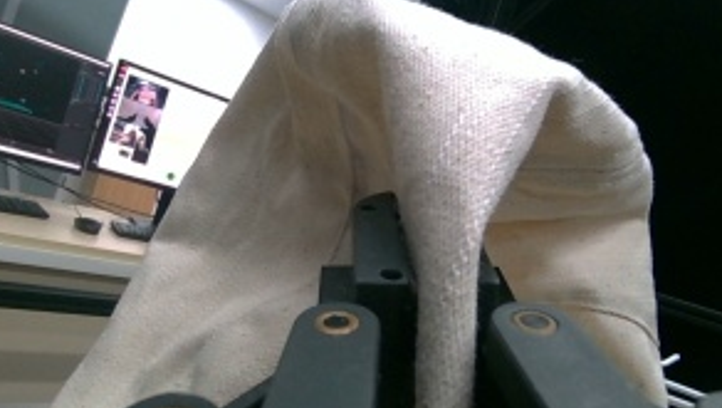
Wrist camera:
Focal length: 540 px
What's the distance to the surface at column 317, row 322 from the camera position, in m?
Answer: It's about 0.073 metres away.
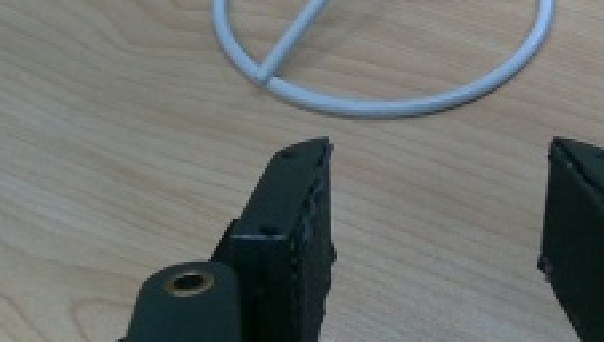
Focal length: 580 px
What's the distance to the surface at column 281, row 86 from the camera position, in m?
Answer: It's about 0.203 metres away.
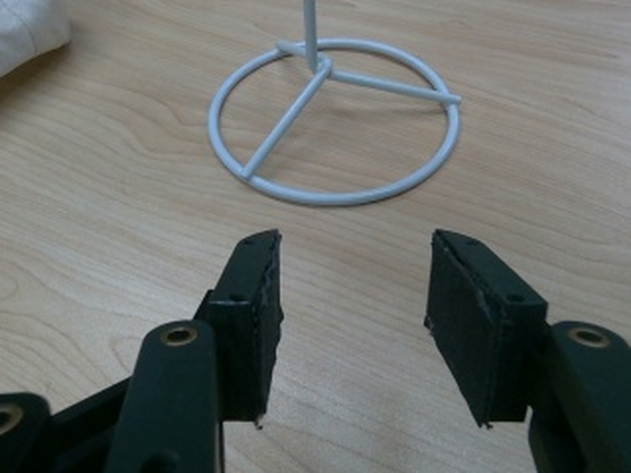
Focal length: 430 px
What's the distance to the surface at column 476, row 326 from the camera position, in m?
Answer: It's about 0.081 metres away.
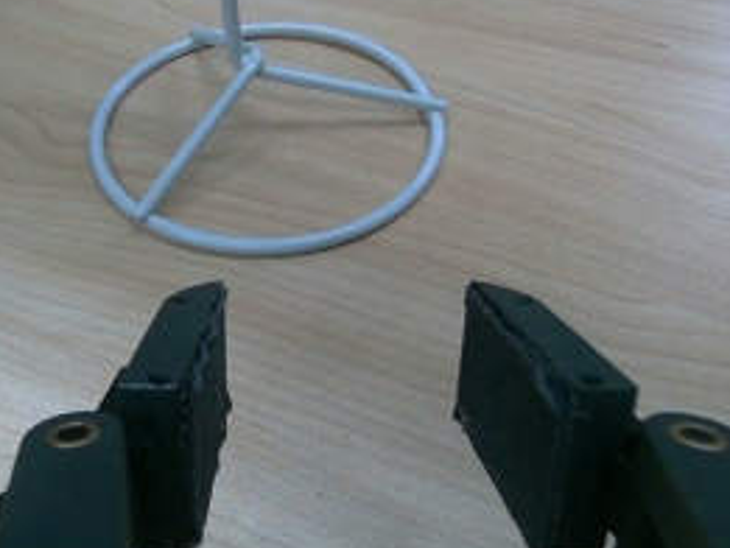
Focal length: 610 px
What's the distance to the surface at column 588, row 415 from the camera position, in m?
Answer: It's about 0.074 metres away.
